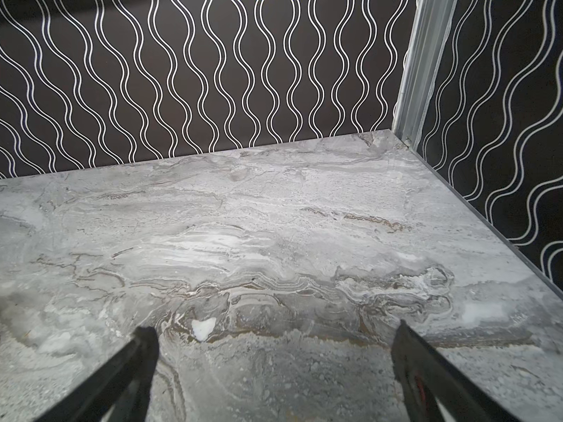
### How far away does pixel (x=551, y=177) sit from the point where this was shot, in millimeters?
241 mm

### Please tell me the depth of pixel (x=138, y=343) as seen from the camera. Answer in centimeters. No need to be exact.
8 cm

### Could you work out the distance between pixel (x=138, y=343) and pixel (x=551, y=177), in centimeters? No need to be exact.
37 cm

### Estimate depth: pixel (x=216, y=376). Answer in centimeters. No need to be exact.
18 cm

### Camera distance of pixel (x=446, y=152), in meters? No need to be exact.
0.39 m

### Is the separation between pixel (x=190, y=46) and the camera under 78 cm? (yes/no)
yes

